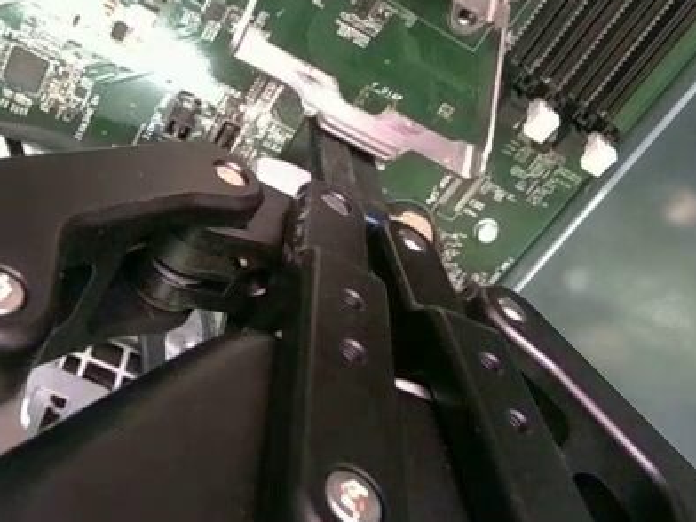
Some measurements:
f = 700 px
the depth at the surface at [466, 121]?
21.2 cm

The surface at [268, 442] from the surface at [329, 215], distance?
5.6 cm

Find the distance between the surface at [268, 442] and the camera.
7.3 cm

Work out how far the surface at [670, 403] is from the camera's viewpoint.
17.5 cm

Is distance camera to the surface at [666, 442] smaller than 20 cm? Reply YES or NO.
YES

